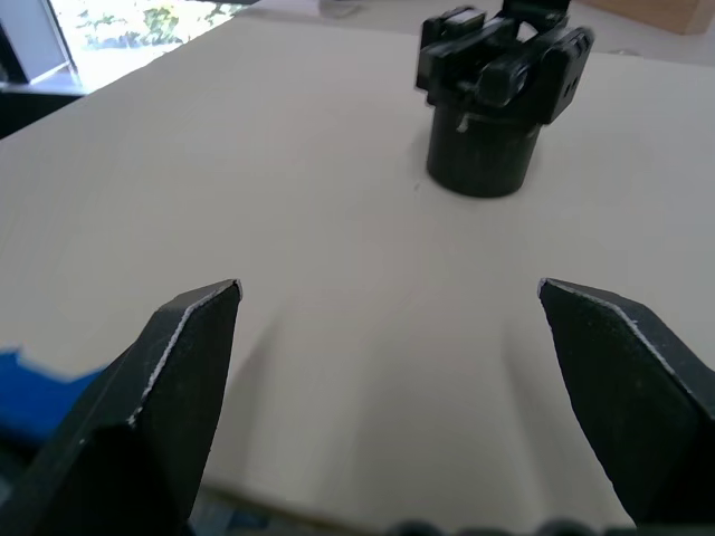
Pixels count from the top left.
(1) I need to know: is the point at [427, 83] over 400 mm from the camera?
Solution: no
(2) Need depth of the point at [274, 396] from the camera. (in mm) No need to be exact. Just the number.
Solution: 120
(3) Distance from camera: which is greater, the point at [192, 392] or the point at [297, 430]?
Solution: point at [297, 430]
